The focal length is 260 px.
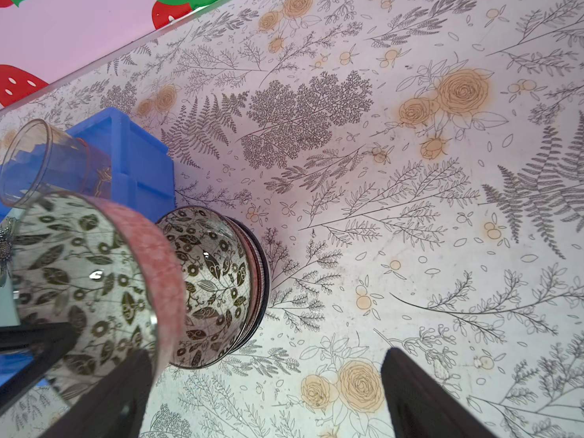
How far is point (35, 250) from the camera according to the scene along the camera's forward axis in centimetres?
16.0

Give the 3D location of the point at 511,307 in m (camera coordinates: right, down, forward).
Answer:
(0.168, 0.064, 0.224)

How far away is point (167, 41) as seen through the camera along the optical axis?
396mm

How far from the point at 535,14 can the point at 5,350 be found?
468 mm

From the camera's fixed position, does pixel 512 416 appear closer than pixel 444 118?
Yes

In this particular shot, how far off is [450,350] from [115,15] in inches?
24.14

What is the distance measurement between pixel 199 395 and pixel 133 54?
48.6 cm

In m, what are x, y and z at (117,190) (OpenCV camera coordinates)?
(-0.166, -0.025, 0.236)

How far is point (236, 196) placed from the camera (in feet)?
1.02

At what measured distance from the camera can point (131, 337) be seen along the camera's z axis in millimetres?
169

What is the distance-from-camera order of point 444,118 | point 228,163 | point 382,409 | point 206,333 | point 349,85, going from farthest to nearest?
point 228,163 → point 349,85 → point 444,118 → point 382,409 → point 206,333

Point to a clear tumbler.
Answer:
(44,165)

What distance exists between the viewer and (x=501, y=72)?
257 millimetres

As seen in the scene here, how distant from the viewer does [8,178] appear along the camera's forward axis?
0.796 ft

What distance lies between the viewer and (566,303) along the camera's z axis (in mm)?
216

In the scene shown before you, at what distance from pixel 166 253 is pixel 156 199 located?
0.18m

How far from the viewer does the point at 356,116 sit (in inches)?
11.32

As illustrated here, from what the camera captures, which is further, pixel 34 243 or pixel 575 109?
pixel 575 109
